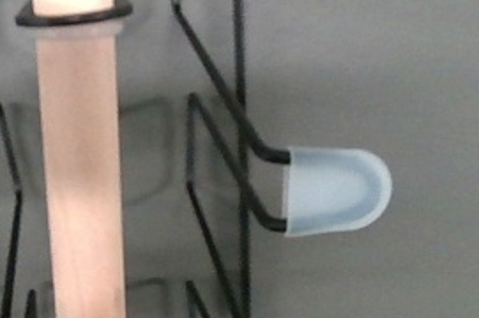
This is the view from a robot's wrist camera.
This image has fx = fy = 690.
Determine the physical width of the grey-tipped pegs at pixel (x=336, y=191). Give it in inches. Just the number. 1.0
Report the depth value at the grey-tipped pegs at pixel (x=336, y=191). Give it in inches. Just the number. 6.2
